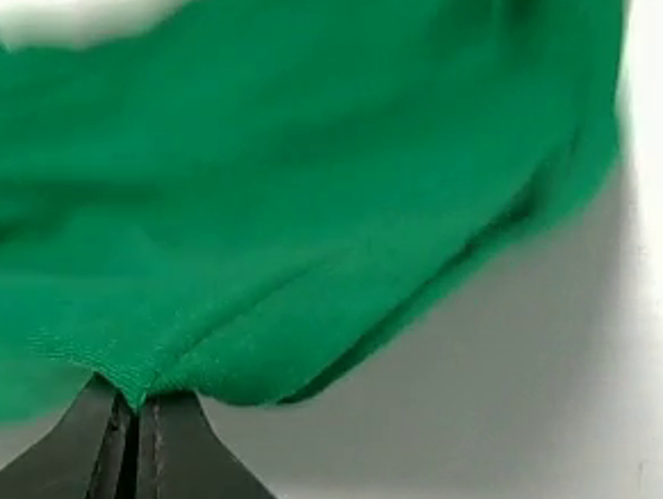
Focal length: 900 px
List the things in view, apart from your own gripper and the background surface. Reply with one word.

Cloth

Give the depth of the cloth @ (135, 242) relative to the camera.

approx. 33.0 cm

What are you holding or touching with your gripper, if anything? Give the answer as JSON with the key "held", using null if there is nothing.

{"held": "green cloth"}

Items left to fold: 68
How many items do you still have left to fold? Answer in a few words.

68 items

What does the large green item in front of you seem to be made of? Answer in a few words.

Soft woven or knitted fabric

